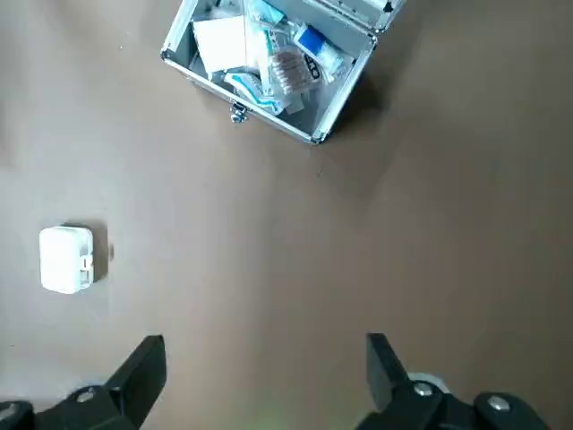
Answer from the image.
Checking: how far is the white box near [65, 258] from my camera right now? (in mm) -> Maybe 580 mm.
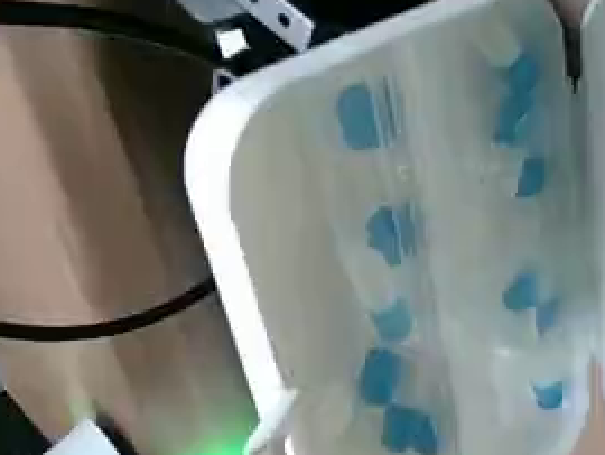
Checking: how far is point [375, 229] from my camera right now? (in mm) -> Maybe 157 mm.
